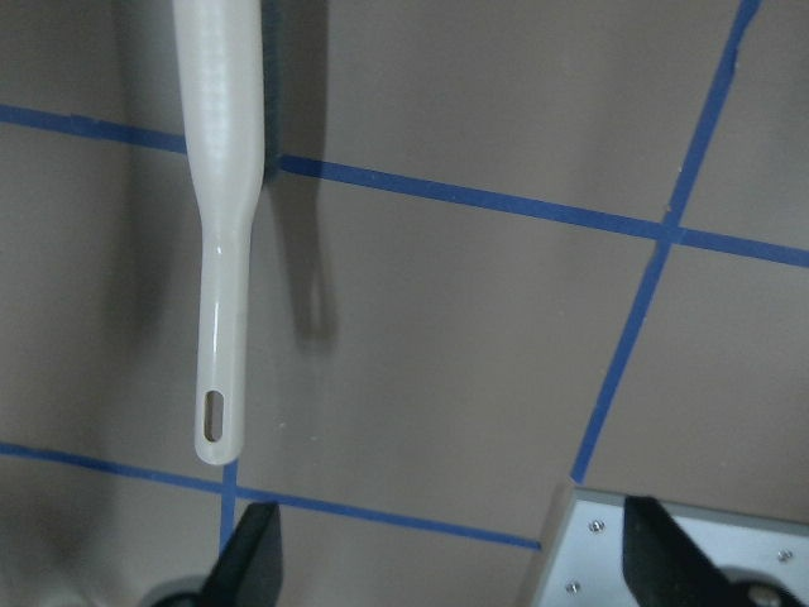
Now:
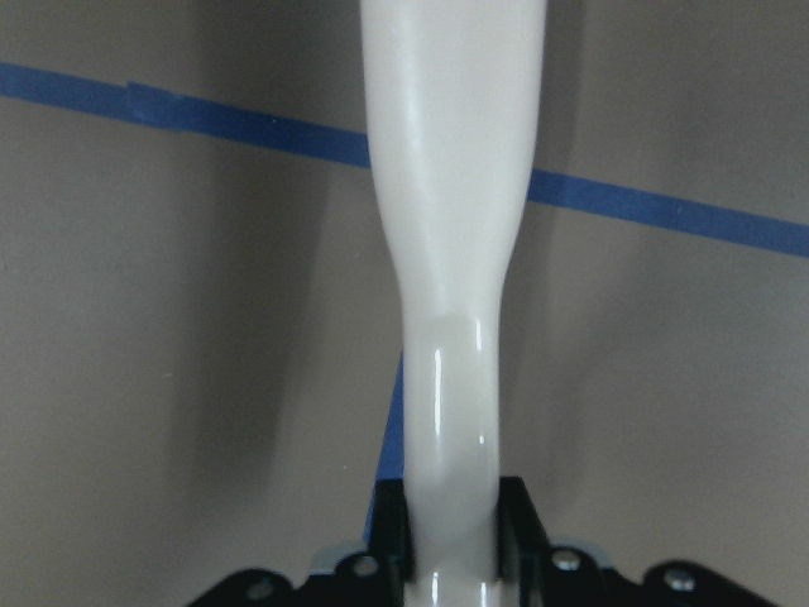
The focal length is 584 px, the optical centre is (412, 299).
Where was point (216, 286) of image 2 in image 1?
[129, 223]
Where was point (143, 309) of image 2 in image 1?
[92, 236]
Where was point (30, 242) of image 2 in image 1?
[28, 200]
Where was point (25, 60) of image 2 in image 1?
[17, 103]
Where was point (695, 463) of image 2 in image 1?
[411, 322]
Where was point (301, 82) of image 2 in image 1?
[161, 112]
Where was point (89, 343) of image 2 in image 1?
[65, 255]
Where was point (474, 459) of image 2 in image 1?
[229, 301]
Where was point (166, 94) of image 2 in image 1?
[91, 119]
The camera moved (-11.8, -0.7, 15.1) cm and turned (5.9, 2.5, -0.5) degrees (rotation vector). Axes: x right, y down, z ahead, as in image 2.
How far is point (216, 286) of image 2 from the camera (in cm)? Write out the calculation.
Match in image 1: (129, 223)
Lens distortion: small
With the camera's turn undone = (129, 223) rotated by (-5.9, -2.5, 0.5) degrees = (100, 280)
Parallax in x = 100 - 216 = -116 px
Pixels from centre = 100 - 412 = -312 px
Depth = (focal length * move right - pixels from centre * move ahead) / parallax = (584 * (-11.8) - (-312) * 15.1) / (-116) = (-6891.2 - (-4711.2)) / (-116) = -2180 / (-116) = 18.8 cm
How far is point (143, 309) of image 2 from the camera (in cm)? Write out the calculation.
Match in image 1: (92, 236)
Lens distortion: small
With the camera's turn undone = (92, 236) rotated by (-5.9, -2.5, 0.5) degrees = (60, 293)
Parallax in x = 60 - 143 = -83 px
Pixels from centre = 60 - 412 = -352 px
Depth = (focal length * move right - pixels from centre * move ahead) / parallax = (584 * (-11.8) - (-352) * 15.1) / (-83) = (-6891.2 - (-5315.2)) / (-83) = -1576 / (-83) = 19.0 cm
